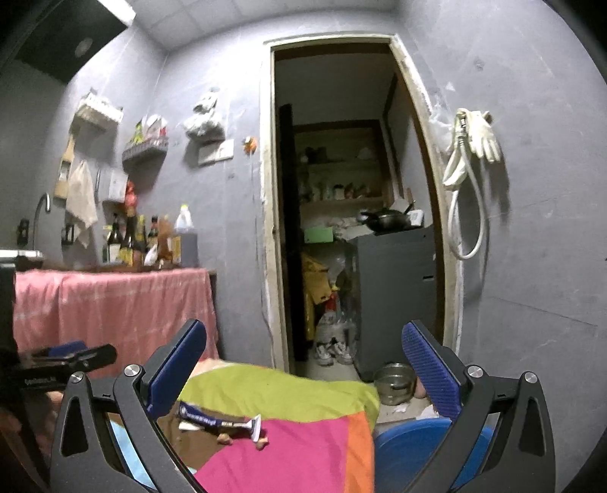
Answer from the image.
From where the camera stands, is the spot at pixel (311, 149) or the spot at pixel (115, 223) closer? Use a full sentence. In the depth comparison of the spot at pixel (311, 149) and the spot at pixel (115, 223), the closer one is the spot at pixel (115, 223).
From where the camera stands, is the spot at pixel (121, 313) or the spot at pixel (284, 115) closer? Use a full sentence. In the depth comparison of the spot at pixel (121, 313) and the spot at pixel (284, 115), the closer one is the spot at pixel (121, 313).
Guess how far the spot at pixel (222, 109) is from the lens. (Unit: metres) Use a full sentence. The spot at pixel (222, 109) appears at a camera distance of 0.899 m.
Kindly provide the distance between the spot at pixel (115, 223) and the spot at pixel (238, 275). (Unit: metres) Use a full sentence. The straight-line distance between the spot at pixel (115, 223) and the spot at pixel (238, 275) is 0.604 m.
